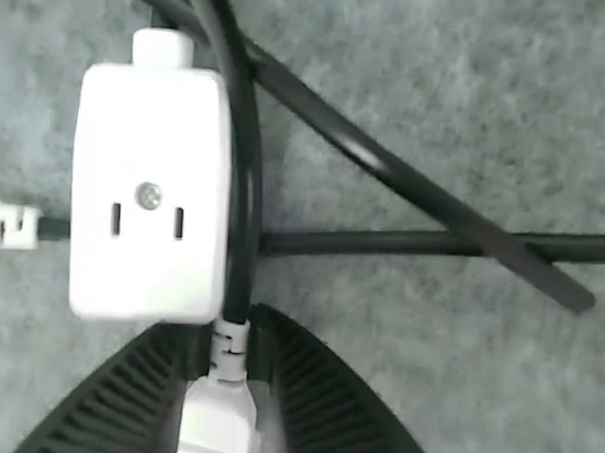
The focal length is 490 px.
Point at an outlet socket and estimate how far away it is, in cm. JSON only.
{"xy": [149, 190], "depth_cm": 9.6}
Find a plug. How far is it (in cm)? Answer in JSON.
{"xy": [219, 426], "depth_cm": 12.1}
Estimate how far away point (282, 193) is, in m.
0.118
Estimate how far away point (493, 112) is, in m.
0.115
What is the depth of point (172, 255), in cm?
9.7
